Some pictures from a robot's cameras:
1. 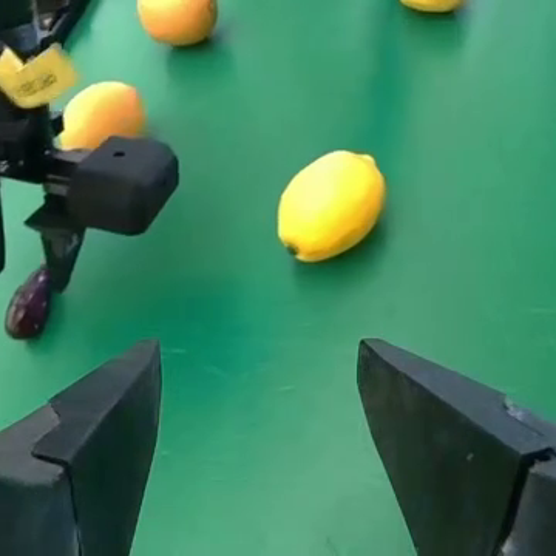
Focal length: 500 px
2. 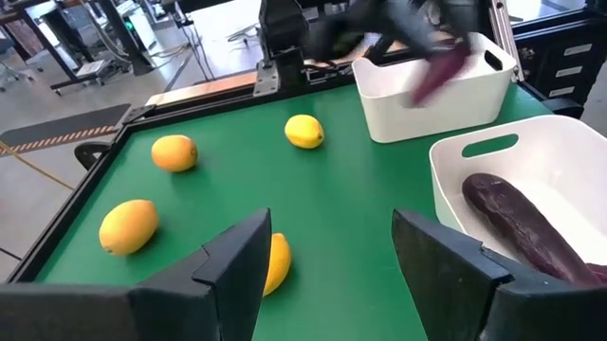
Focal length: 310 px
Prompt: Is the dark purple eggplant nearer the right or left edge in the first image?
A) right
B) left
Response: B) left

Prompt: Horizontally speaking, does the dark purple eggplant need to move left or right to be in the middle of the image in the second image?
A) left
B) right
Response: A) left

